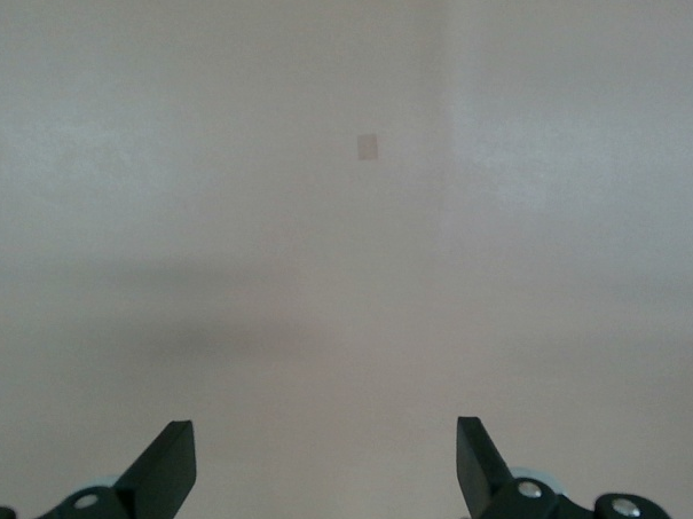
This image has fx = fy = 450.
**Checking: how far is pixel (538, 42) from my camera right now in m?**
0.524 meters

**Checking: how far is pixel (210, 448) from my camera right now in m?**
0.588 meters

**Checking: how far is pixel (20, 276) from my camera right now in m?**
0.567 meters

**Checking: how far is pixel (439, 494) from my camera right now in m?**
0.590 meters

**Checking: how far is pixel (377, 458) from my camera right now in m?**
0.586 meters

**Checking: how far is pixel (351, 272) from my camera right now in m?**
0.559 meters

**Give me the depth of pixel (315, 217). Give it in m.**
0.552 meters

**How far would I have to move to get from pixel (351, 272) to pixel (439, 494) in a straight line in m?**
0.324 meters

